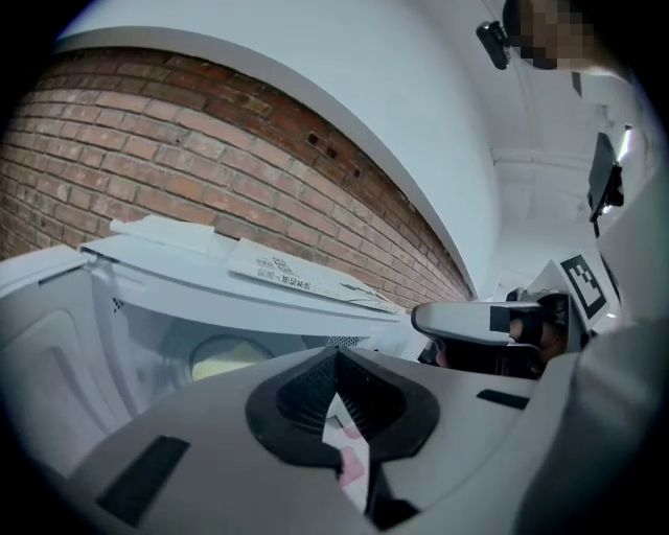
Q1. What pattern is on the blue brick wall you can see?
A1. The bricks are reddish-brown, not blue.

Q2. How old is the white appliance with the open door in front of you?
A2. I can't tell its age from a photo.

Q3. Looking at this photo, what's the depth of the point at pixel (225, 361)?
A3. 201 mm

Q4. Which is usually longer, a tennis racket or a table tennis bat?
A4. A tennis racket is usually much longer than a table tennis bat.

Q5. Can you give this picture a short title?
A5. Gripper at an Open White Appliance

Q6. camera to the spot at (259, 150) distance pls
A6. 354 mm

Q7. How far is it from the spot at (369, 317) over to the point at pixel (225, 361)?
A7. 237 mm

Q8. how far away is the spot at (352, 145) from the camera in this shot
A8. 480 mm

